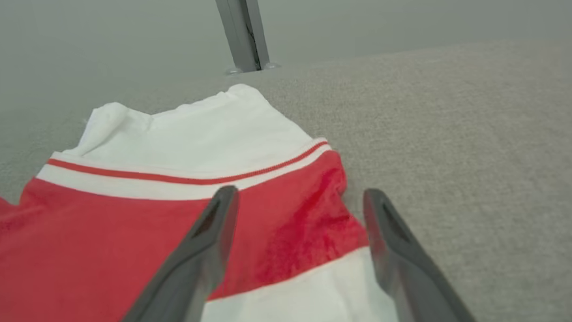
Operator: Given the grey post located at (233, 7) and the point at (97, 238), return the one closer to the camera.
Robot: The point at (97, 238)
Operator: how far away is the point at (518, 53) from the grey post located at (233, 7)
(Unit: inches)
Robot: 17 in
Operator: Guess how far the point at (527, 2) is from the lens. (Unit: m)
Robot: 0.47 m
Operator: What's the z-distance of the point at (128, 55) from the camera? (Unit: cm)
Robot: 58 cm
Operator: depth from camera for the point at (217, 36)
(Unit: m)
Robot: 0.55 m
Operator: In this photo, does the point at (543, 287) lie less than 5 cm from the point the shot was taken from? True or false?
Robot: False
